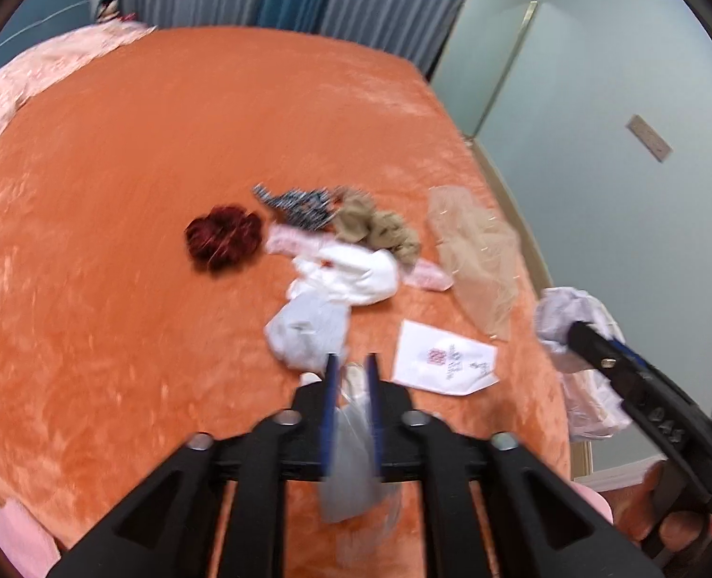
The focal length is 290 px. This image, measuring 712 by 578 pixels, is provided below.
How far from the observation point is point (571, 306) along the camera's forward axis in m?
0.147

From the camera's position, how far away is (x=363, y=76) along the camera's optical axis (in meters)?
0.721

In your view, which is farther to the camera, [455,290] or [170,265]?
[455,290]

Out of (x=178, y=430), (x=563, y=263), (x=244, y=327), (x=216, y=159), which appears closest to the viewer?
(x=178, y=430)

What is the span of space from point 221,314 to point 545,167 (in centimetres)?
164.8

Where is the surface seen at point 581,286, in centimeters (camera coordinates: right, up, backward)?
(99.6, 0.8, -100.3)

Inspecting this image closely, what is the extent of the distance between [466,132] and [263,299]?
223.2 cm

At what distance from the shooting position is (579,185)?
101.2 cm

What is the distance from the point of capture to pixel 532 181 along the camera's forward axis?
1.329 meters

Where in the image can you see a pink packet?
(426, 275)

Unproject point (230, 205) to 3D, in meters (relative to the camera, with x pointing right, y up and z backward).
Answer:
(-0.135, 0.090, -0.285)

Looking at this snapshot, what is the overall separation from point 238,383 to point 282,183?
258 millimetres

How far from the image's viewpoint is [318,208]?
11.85 inches

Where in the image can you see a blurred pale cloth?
(351, 451)

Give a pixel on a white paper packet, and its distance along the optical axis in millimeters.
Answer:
(446, 363), 270 millimeters

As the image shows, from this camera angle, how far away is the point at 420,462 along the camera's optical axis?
66mm

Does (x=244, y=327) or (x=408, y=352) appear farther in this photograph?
(x=408, y=352)

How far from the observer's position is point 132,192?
0.277 metres

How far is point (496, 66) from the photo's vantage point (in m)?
1.429

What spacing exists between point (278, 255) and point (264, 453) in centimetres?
25.1
